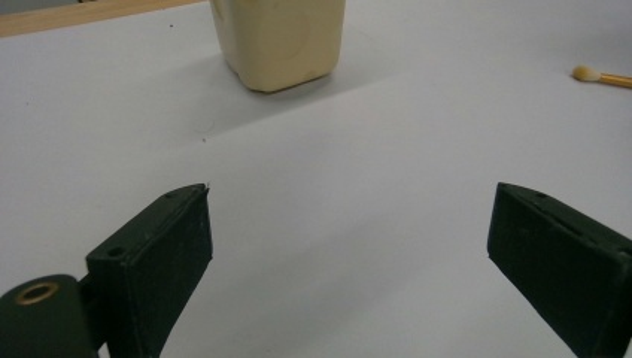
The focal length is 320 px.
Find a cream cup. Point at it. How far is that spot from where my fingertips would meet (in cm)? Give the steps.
Where the fingertips would meet: pixel (343, 200), depth ≈ 11.4 cm
Cream cup: pixel (279, 41), depth ≈ 21.5 cm
Ahead = object depth - fingertip depth = 21.5 - 11.4 = 10.1 cm
Right of the fingertips ≈ -3.4 cm
Down from the fingertips ≈ -10.0 cm
Total distance = √(ahead² + right² + down²) = √(10.1² + (-3.4)² + (-10.0)²) = 14.6 cm
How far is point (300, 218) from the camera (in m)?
0.187
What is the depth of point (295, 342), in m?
0.147
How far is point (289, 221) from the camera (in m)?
0.185
